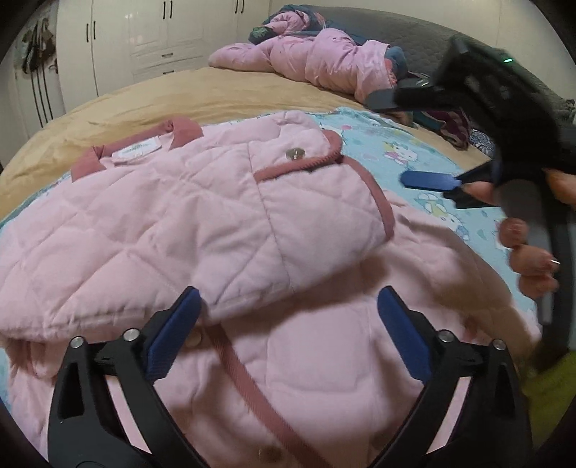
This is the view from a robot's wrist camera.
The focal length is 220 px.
The real-world distance between the surface at column 191, row 139 and the surface at column 184, row 71 is approximately 133.7 centimetres.
The camera's distance to the surface at column 120, row 164 comes out to 26.1 centimetres.
In the comparison between the surface at column 143, row 288 and the surface at column 191, row 139, the closer to the camera is the surface at column 143, row 288.
In the depth comparison of the surface at column 383, row 227 and the surface at column 184, row 71, the closer one is the surface at column 383, row 227.
The camera is separated from the surface at column 180, row 233 by 13.0 centimetres.
